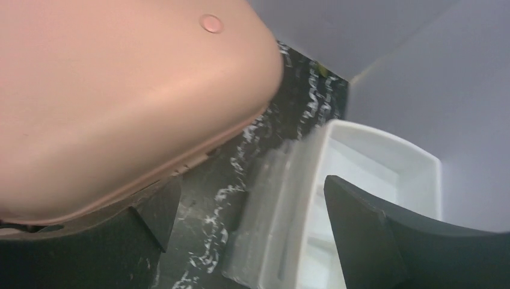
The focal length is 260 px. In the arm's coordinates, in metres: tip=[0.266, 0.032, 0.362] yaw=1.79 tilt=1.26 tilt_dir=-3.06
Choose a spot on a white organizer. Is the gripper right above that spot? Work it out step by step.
White organizer: at (282, 256)
Where the gripper would land: (201, 209)
Error right in the picture ≈ 0.120 m
Error up in the picture ≈ -0.049 m
Picture right, in the arm's axes = (cos(yaw), sin(yaw)) = (cos(1.79), sin(1.79)) = (-0.217, 0.976)
Picture up, in the arm's axes = (-sin(yaw), cos(yaw)) = (-0.976, -0.217)
Move = error right * picture right + error up * picture up = 0.120 * (-0.217, 0.976) + (-0.049) * (-0.976, -0.217) = (0.022, 0.128) m
New position = tip + move = (0.266, 0.032) + (0.022, 0.128) = (0.288, 0.160) m
Length of the move = sqrt(0.022^2 + 0.128^2) = 0.130 m
Lined up (within 0.02 m)? 0.130 >= 0.02, so no
